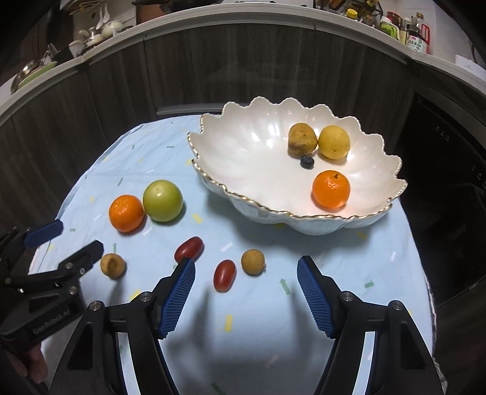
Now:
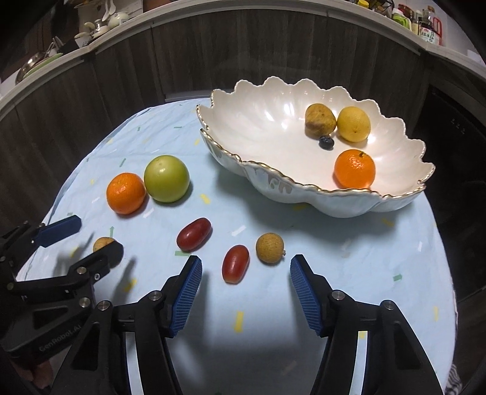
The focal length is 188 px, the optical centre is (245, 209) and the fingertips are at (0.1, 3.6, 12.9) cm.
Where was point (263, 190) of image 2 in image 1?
[245, 214]
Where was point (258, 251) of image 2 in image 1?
[243, 265]
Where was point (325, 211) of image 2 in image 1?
[300, 230]
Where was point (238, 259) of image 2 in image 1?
[227, 271]
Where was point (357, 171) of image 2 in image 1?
[332, 191]
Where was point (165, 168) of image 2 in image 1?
[162, 192]
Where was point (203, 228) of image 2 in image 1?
[196, 245]
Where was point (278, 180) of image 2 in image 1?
[256, 208]
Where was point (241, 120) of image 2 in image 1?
[228, 142]
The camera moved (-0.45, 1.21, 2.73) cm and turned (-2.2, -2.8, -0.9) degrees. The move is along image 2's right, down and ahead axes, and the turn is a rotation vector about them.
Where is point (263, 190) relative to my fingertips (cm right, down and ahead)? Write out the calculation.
Match in image 1: (245, 214)
Lens distortion: small
Corrected for the turn = (245, 214) rotated by (2.2, 2.8, 0.9) degrees = (254, 207)
Disparity in y = 207 - 190 = 17 px
Pixels from centre = 207 - 209 = -2 px
Depth = (focal length * move down - pixels from centre * move ahead) / disparity = (188 * 1.21 - (-2) * 2.73) / 17 = (227.48 - (-5.46)) / 17 = 232.94 / 17 = 13.7 cm
Right of the camera = (x - centre x) * depth / focal length = (263 - 245) * 13.7 / 188 = 1.3 cm
Down from the camera = (y - centre y) * depth / focal length = (190 - 209) * 13.7 / 188 = -1.4 cm
From the fingertips = (right, down, depth) - fingertips = (1.3, -1.4, 13.7) - (0.1, 3.6, 12.9) = (1.2, -5.0, 0.8) cm
Between the fingers? no
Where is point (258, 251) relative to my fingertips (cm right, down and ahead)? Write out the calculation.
Match in image 1: (243, 265)
Lens distortion: small
Corrected for the turn = (243, 265) rotated by (2.2, 2.8, 0.9) degrees = (251, 257)
Disparity in x = 251 - 258 = -7 px, too small to triangulate
Depth by eye: about 13.8 cm
Right of the camera = (x - centre x) * depth / focal length = (258 - 245) * 13.8 / 188 = 1.0 cm
Down from the camera = (y - centre y) * depth / focal length = (251 - 209) * 13.8 / 188 = 3.1 cm
From the fingertips = (right, down, depth) - fingertips = (1.0, 3.1, 13.8) - (0.1, 3.6, 12.9) = (0.9, -0.5, 0.9) cm
Between the fingers? maybe
